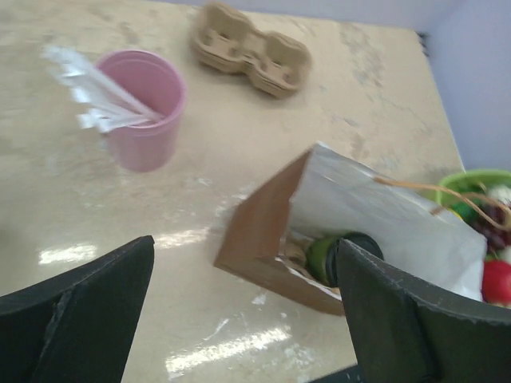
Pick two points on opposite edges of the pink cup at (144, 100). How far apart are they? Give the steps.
True size ≈ 17.0 cm
Edge pixels: (137, 51), (154, 169)
Apparent size = √((154 − 137)² + (169 − 51)²) = 119 px
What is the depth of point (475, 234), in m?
0.322
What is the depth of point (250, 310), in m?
0.489
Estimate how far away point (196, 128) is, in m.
0.537
